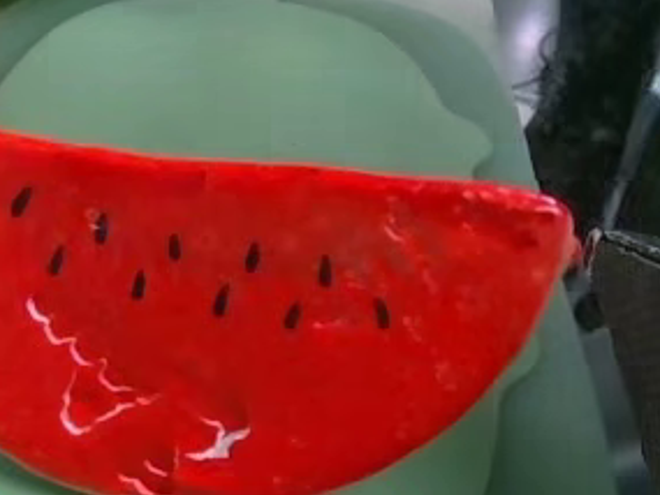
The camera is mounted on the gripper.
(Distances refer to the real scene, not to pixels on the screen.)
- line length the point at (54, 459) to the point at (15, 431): 1 centimetre
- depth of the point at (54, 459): 20 centimetres
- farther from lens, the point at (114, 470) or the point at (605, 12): the point at (605, 12)
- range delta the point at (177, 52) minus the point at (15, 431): 16 centimetres
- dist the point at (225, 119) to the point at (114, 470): 16 centimetres
